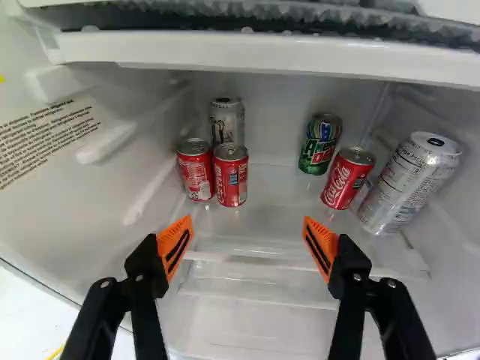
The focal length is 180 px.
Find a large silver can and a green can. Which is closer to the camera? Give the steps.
Large silver can: at (409, 182), depth ≈ 22.0 cm
Green can: at (320, 145), depth ≈ 35.0 cm
Comparison: 22.0 < 35.0
Closer to the camera: large silver can
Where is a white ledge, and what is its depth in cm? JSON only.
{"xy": [248, 54], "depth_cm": 10.4}
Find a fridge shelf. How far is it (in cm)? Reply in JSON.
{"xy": [278, 213], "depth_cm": 40.3}
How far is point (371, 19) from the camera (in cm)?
9.0
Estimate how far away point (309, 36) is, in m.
0.10
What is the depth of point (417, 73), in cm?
10.2
